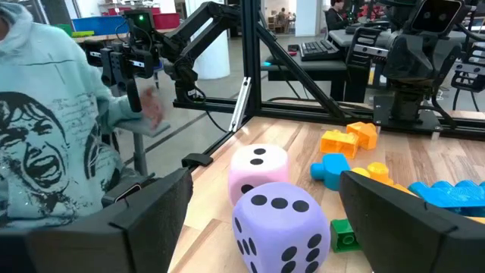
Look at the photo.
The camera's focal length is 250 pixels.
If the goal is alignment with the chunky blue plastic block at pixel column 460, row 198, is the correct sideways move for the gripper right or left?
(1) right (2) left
(1) right

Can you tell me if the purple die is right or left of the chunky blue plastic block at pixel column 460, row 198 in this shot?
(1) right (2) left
(2) left

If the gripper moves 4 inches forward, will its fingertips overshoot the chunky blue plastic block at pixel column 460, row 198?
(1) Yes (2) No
(2) No

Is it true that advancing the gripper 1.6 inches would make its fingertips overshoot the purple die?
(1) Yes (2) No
(2) No

